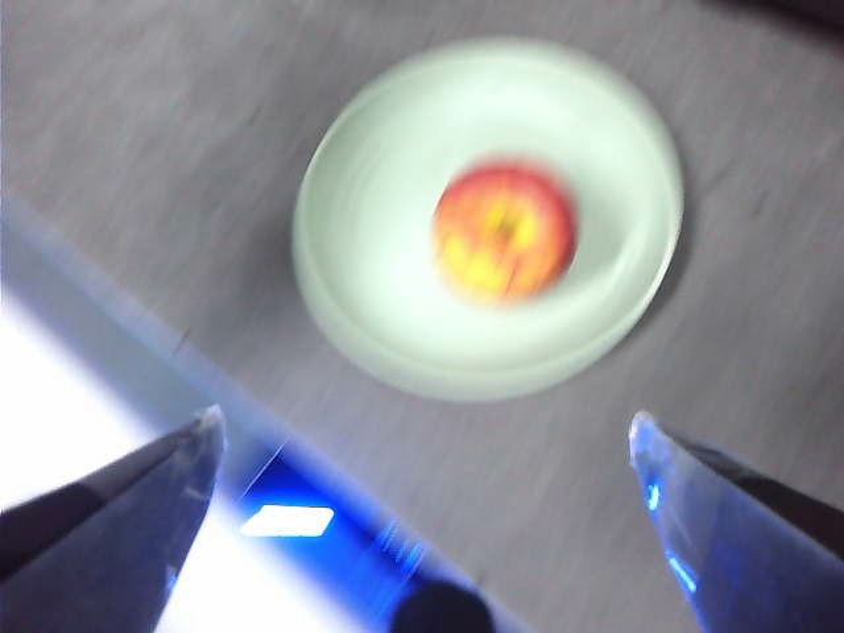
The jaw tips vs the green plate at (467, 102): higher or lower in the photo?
In the photo, the jaw tips appear lower than the green plate at (467, 102).
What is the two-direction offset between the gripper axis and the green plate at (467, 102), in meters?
You'd move 0.021 m to the right and 0.062 m up.
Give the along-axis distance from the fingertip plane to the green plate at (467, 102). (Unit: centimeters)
Around 25.0 cm forward.
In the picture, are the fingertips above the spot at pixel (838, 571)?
Yes.
